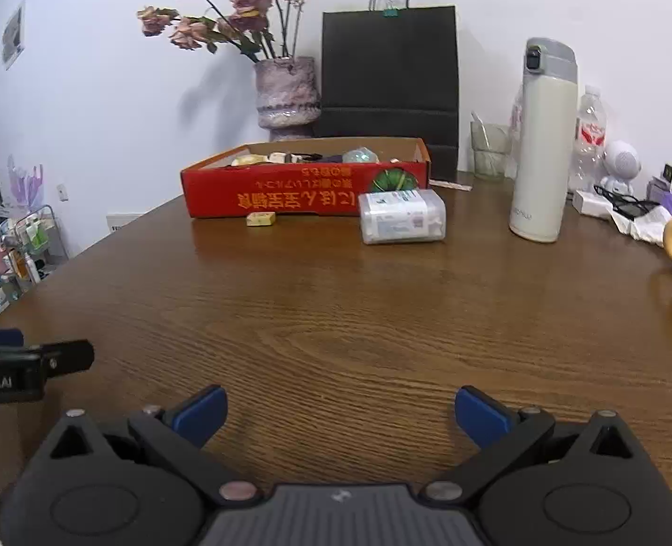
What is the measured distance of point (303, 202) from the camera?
1.372 ft

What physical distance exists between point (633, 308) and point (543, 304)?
102 millimetres

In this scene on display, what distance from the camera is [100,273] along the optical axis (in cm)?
34.5

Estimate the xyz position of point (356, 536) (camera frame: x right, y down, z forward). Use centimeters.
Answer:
(0.3, 3.9, 4.2)

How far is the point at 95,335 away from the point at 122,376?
2.91 inches

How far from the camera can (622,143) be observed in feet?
1.514

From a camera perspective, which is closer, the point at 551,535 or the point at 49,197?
the point at 551,535

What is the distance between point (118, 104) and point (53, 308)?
0.951 metres

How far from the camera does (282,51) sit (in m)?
0.560

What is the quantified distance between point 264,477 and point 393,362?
4.02 inches

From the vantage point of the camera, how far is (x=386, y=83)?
543 millimetres

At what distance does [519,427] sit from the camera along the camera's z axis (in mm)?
72

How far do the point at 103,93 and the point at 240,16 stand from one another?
2.584ft

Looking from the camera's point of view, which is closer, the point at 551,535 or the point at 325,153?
the point at 551,535

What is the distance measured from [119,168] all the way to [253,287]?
1078 millimetres

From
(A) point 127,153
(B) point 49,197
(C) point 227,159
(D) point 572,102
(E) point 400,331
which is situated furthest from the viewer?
(B) point 49,197

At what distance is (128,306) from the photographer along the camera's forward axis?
0.912 ft

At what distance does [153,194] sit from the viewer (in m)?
1.019

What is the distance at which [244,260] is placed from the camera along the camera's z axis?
33.5 cm

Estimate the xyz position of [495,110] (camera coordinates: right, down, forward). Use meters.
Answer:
(0.308, -0.326, 0.586)

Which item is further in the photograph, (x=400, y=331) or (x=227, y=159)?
(x=227, y=159)

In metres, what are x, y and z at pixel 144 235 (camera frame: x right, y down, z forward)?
(-0.267, -0.058, 0.437)

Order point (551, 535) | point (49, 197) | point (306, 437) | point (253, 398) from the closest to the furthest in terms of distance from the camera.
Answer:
1. point (551, 535)
2. point (306, 437)
3. point (253, 398)
4. point (49, 197)
